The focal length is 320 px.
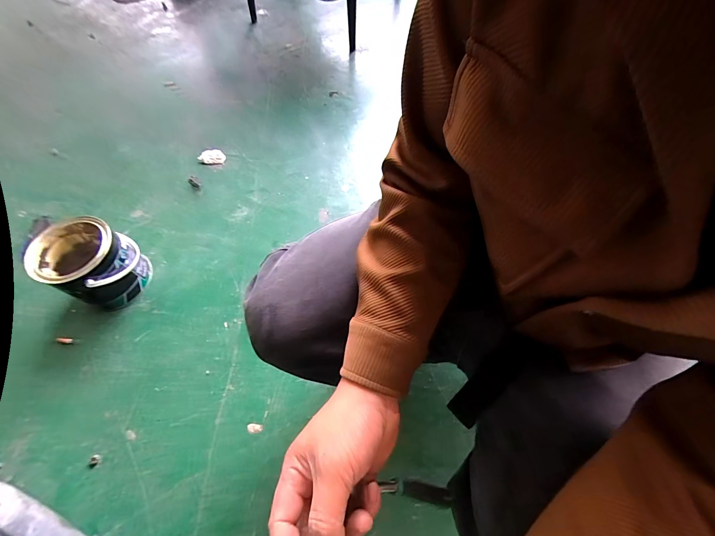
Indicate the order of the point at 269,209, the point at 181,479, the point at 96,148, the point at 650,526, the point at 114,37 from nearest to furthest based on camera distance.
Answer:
1. the point at 650,526
2. the point at 181,479
3. the point at 269,209
4. the point at 96,148
5. the point at 114,37

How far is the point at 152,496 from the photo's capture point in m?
0.603

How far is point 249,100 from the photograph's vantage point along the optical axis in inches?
42.46

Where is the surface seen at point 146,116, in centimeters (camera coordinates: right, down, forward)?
(-67.5, -48.4, 103.6)

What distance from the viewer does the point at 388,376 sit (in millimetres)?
289

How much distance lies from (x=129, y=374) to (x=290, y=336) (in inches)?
21.46

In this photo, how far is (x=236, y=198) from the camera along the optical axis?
2.990 ft

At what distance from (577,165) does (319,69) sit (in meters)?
1.149

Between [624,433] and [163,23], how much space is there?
178.2 cm

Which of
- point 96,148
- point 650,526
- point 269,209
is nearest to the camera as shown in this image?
point 650,526

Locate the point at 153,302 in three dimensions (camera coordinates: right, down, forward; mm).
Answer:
(-488, 83, 776)

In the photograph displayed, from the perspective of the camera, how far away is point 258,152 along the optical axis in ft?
3.155

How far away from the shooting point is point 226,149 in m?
0.973

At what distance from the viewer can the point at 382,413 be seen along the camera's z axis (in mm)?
278

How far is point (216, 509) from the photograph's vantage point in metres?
0.595

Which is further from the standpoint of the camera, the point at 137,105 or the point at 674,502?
the point at 137,105

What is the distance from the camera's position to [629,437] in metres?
0.258

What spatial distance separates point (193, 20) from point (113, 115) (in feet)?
1.863

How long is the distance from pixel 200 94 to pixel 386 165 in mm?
1051

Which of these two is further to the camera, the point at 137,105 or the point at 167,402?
the point at 137,105

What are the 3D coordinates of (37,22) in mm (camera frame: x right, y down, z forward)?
(-1225, -942, 1241)

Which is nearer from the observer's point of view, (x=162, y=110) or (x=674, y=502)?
(x=674, y=502)

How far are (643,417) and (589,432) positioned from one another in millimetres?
61
